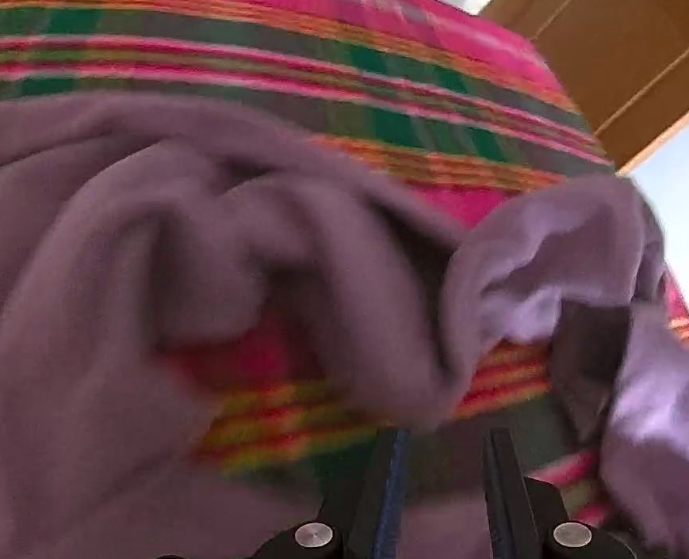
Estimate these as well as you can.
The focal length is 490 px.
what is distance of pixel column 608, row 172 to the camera 42.6 centimetres
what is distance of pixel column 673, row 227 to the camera 127.7 centimetres
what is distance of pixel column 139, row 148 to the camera 18.5 centimetres
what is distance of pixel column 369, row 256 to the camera 17.7 centimetres
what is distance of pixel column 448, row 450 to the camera 19.9 centimetres
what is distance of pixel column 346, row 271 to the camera 17.2 centimetres
